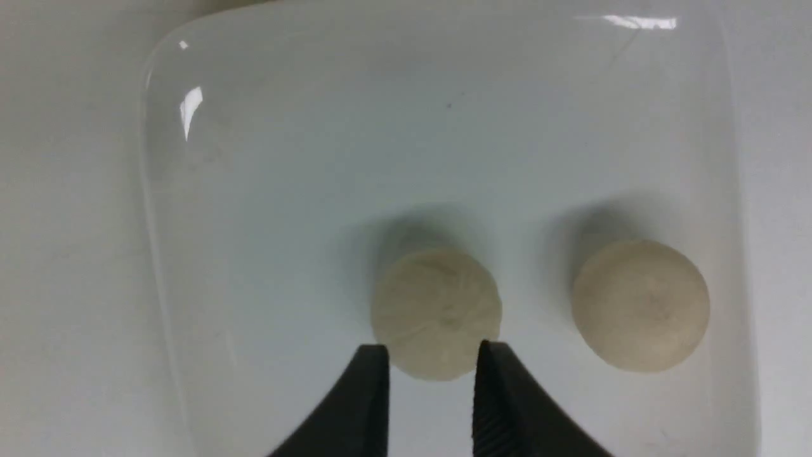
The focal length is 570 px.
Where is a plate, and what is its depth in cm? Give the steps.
Position in the image: (285, 191)
Opposite edges: (151, 228), (741, 228)
Span in pixels = 741 - 151 = 590 px
Physical span ≈ 26.1 cm
Depth = focal length · physical span / span in pixels = 570 · 26.1 / 590 = 25.2 cm
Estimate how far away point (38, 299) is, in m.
0.24
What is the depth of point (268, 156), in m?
0.24
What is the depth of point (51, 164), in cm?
24.1
